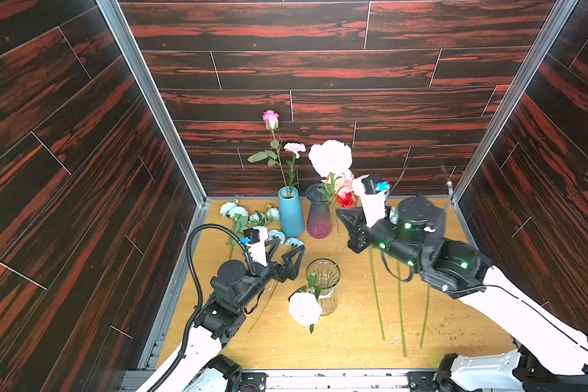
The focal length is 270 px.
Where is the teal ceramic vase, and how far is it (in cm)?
(291, 220), 100.4 cm
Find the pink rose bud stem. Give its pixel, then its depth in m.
(271, 117), 0.861 m
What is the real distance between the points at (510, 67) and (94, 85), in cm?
118.0
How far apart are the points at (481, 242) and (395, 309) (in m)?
0.487
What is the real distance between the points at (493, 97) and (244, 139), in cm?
88.6
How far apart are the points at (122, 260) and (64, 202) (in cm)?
23.7
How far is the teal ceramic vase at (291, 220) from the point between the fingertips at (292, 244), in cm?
30.3
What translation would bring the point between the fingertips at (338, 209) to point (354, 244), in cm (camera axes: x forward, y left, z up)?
-7.3, -2.5, -7.1
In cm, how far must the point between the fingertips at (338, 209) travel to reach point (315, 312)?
22.0
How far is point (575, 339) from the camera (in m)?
0.393
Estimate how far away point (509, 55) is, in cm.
80.4
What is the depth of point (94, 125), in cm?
66.1
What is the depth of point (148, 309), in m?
0.878
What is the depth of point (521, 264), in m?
0.860
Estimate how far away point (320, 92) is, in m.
0.872
